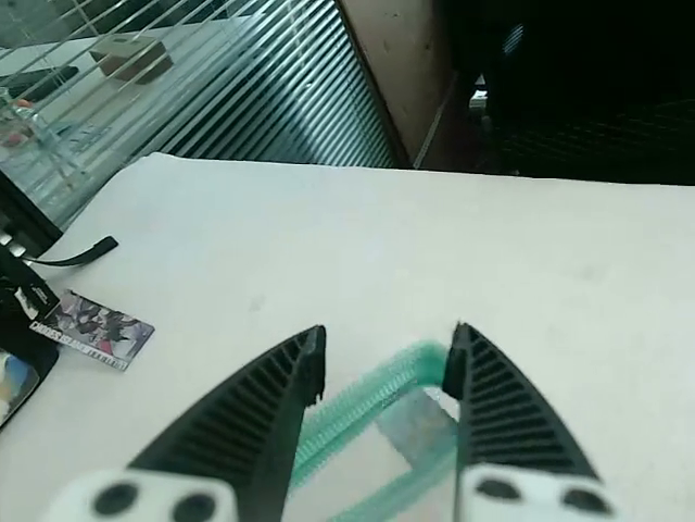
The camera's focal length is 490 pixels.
I want to know how far the printed card at <92, 327> is from the camera.
1: 47.5 centimeters 2: 30.4 centimeters
1: 47.5 centimeters
Estimate the camera's range to point <616, 414>.
1: 210.3 centimeters 2: 30.8 centimeters 3: 58.4 centimeters 4: 110.8 centimeters
2: 30.8 centimeters
Taking depth into account, what's the distance between point <542, 331> and the printed card at <92, 327>?
1: 154.9 centimeters 2: 40.9 centimeters 3: 79.6 centimeters
2: 40.9 centimeters
Check if point <542, 331> is closer to camera than point <27, 144>.
1: No 2: Yes
2: Yes
I need to know which of point <357, 157> and point <558, 345> is farther from the camera.
1: point <357, 157> 2: point <558, 345>
1: point <357, 157>
Compare point <26, 482> with point <611, 154>: which one is closer to the camera?
1: point <611, 154> 2: point <26, 482>
2: point <26, 482>
Kindly provide the distance between point <26, 482> and point <558, 345>.
1: 44.2 centimeters 2: 70.1 centimeters
1: 44.2 centimeters
